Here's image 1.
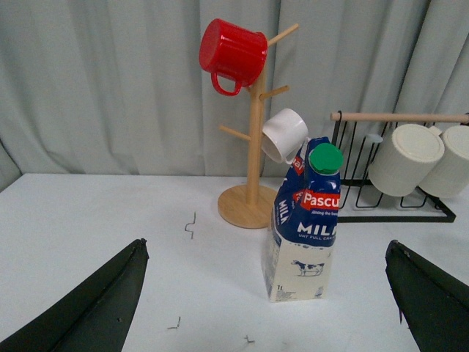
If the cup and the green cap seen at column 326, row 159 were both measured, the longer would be the cup.
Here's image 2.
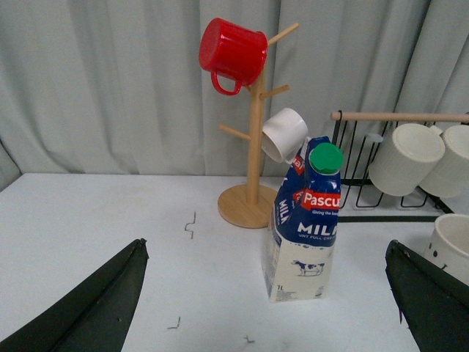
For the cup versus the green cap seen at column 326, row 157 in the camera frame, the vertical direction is up.
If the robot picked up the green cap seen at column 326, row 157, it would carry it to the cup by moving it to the left in the frame.
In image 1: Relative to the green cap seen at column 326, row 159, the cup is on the left in the image.
